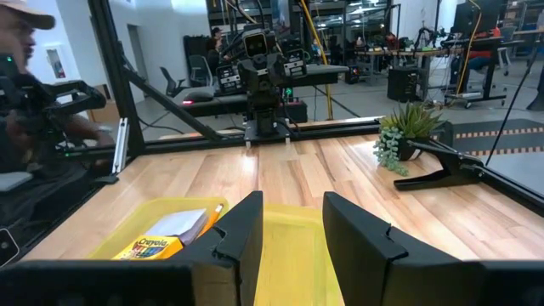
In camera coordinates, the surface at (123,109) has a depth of 72.0 centimetres.
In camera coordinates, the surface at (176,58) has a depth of 518.5 centimetres.
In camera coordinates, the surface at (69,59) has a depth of 392.5 centimetres.
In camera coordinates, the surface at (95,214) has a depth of 46.8 centimetres.
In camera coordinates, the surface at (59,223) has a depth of 44.3 centimetres.
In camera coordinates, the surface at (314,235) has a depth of 39.2 centimetres.
